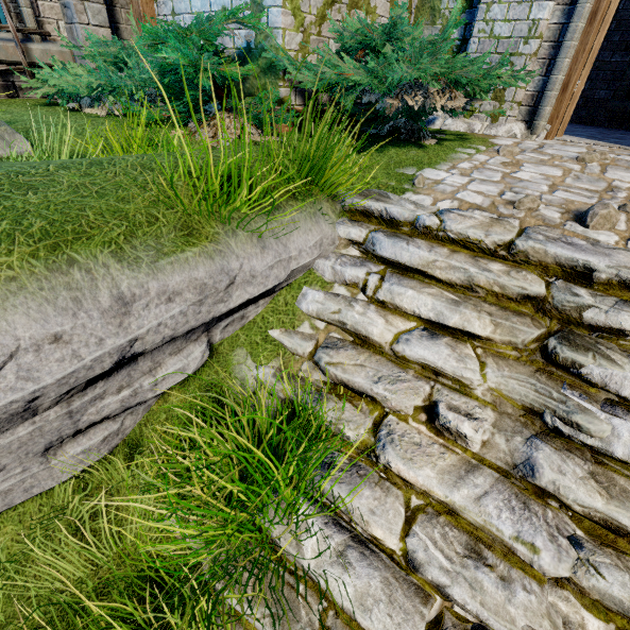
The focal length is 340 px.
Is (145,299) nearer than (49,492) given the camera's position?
Yes

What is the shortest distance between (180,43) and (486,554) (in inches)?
209

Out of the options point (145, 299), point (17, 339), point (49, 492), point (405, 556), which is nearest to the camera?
point (17, 339)

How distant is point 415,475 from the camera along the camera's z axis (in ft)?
6.60

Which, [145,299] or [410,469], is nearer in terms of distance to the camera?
[145,299]

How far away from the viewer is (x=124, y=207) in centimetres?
194

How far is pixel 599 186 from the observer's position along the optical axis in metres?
3.48

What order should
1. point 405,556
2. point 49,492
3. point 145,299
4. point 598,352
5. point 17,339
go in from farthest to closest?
point 49,492
point 598,352
point 405,556
point 145,299
point 17,339

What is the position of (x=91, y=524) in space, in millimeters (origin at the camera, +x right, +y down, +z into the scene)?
(-1366, 1281, 2120)

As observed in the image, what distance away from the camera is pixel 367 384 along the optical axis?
2353mm

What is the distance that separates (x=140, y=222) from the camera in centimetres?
189

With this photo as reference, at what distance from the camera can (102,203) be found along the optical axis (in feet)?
6.30

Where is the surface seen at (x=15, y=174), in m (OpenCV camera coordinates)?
(-1.72, -0.81, 1.98)

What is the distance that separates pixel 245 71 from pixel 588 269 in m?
4.19

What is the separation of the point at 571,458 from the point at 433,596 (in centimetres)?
109

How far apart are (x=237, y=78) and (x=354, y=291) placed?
128 inches

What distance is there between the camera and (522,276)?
2.47 meters

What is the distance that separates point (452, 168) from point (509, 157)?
93cm

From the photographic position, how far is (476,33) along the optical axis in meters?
4.92

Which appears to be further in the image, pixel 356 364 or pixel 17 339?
pixel 356 364

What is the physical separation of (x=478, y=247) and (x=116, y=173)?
2.70 metres

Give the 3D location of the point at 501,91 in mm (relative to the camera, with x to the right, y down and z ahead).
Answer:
(2794, -3333, 4997)

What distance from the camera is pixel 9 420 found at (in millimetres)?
1559
